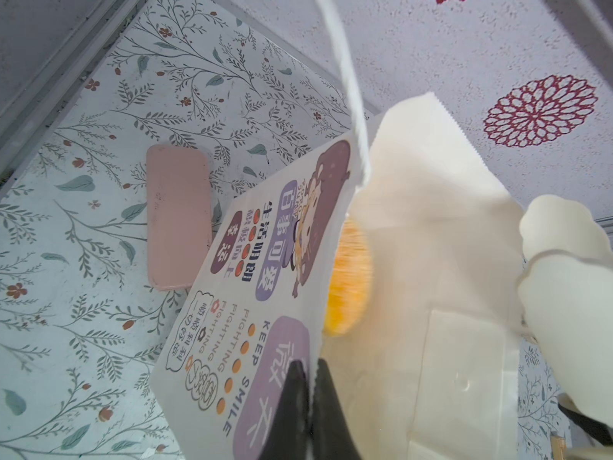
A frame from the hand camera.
remaining stroke from fingertips to the pink case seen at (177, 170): 252mm
shift to point the jaws at the pink case: left 158mm, then up 6mm
